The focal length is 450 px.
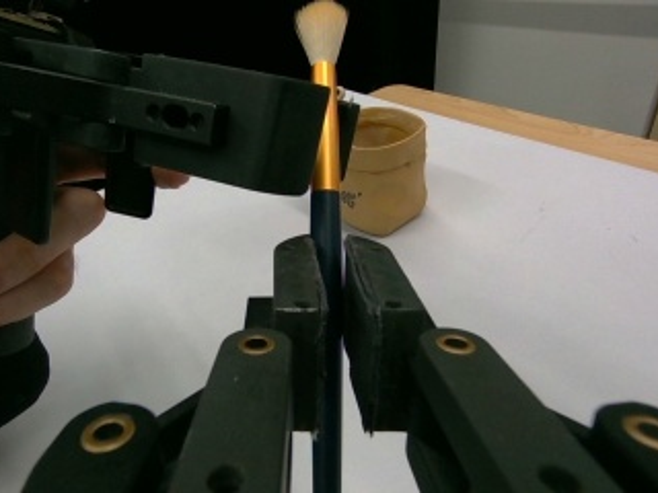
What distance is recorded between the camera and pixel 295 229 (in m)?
0.375

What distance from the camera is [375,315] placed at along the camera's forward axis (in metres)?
0.077

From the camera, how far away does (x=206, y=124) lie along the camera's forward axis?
89 millimetres

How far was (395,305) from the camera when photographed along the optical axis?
78mm

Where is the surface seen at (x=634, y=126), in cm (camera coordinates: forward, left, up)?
(133.1, -85.4, 33.9)

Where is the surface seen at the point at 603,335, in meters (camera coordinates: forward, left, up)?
(0.258, -0.150, -0.049)

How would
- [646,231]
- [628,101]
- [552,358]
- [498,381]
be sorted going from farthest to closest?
[628,101] → [646,231] → [552,358] → [498,381]

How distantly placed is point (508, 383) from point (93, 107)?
3.62 inches

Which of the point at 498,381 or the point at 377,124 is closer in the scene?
the point at 498,381

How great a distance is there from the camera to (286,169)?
9.5cm

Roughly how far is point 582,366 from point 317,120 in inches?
8.62

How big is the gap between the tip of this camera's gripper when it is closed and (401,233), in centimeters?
24.8

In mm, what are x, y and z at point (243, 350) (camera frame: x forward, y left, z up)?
(67, 13, -16)

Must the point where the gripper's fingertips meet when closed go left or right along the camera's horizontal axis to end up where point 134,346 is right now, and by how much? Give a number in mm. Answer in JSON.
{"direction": "left", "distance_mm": 128}

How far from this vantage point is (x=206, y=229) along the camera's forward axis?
0.388 metres

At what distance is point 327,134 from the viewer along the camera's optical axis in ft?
0.315

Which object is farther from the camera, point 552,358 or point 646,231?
point 646,231

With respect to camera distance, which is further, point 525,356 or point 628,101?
point 628,101

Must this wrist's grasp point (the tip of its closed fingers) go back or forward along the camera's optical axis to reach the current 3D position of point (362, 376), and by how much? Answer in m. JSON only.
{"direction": "back", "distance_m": 0.031}

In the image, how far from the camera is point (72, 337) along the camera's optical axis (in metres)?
0.297

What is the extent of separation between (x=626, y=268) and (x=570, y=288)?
4.1 centimetres

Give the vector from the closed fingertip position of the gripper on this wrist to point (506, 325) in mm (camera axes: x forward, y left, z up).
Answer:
(158, -105, -38)

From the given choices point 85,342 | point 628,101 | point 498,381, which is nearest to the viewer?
point 498,381

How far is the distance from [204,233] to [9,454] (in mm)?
212

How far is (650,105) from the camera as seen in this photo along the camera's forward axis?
50.40 inches

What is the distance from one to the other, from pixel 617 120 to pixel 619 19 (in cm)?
26.8

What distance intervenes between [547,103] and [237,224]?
4.459 feet
